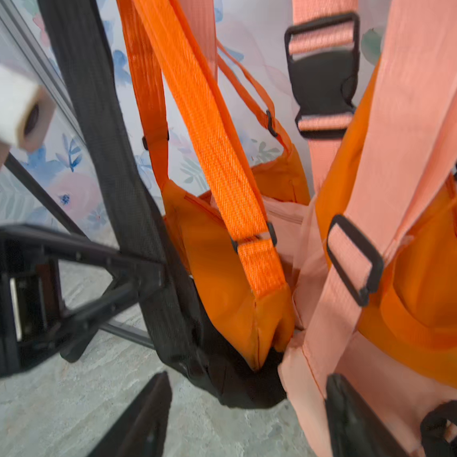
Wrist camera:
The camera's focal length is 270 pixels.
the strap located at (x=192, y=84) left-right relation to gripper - Left
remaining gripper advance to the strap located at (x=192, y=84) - 9.0cm
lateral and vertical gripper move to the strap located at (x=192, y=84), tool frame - 3.1cm left and 9.1cm up
